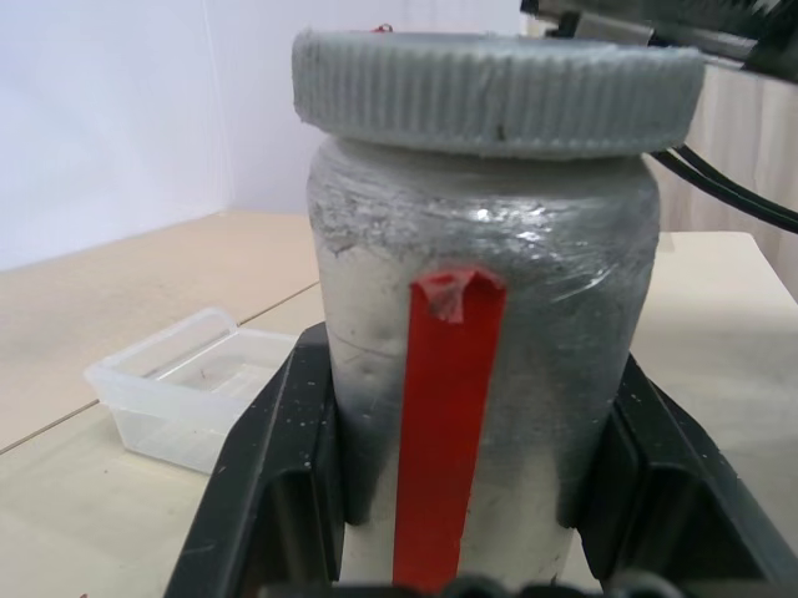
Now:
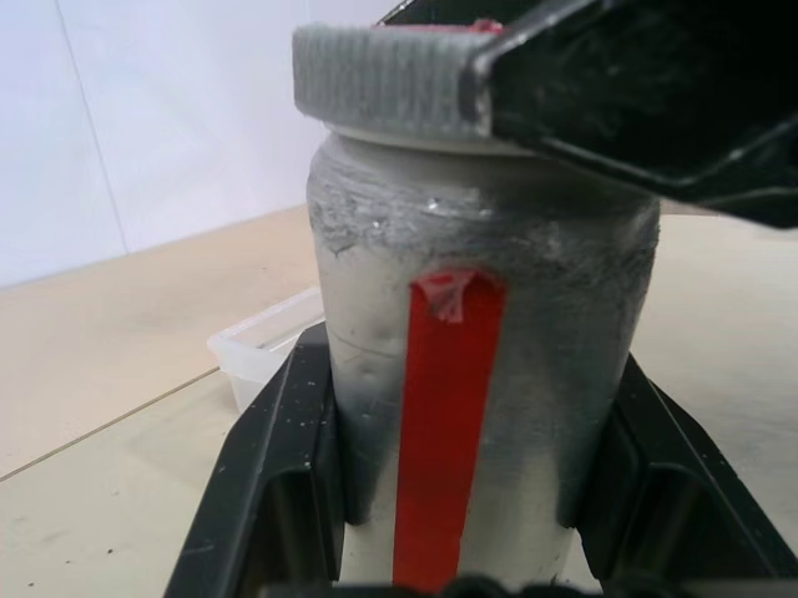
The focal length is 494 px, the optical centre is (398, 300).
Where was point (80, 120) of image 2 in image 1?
out of view
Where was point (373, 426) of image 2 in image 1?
on the gripper
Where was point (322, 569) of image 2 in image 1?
on the gripper
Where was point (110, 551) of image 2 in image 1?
out of view
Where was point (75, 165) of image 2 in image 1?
out of view
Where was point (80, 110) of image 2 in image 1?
out of view
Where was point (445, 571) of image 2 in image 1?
on the gripper
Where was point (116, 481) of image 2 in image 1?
out of view
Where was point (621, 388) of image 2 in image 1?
on the gripper
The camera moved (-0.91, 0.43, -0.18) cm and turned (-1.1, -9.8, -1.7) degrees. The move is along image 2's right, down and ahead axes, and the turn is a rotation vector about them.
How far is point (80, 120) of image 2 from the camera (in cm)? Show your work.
Match in image 1: out of view, so can't triangulate
Estimated depth ≈ 55.1 cm
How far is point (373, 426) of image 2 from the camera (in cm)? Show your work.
Match in image 1: it moves with the camera, so can't triangulate
Estimated depth ≈ 6.4 cm
